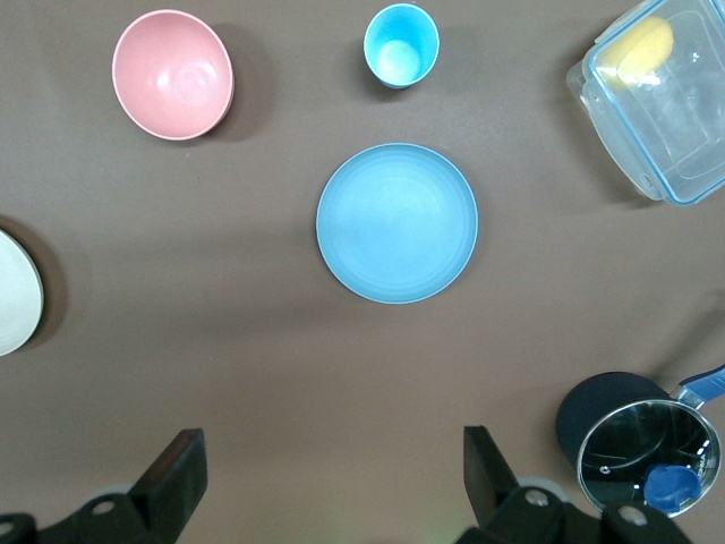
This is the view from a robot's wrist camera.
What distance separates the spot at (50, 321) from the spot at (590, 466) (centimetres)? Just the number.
77.2

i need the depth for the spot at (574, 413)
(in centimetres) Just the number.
57.4

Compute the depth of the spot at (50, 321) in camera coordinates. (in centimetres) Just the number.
61.3

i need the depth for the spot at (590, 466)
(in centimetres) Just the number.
58.3

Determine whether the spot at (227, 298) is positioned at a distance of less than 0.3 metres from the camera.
No.

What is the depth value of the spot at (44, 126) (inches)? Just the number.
21.8

